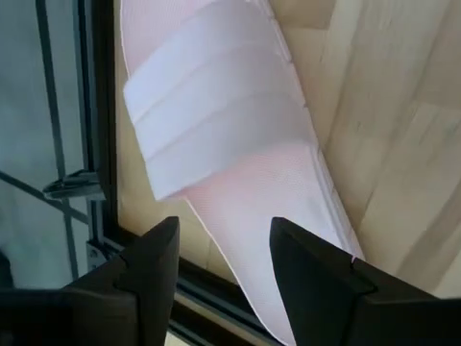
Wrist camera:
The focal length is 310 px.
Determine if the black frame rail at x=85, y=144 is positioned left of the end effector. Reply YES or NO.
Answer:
YES.
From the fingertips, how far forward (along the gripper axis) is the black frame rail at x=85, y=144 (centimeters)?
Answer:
15.8 cm more.
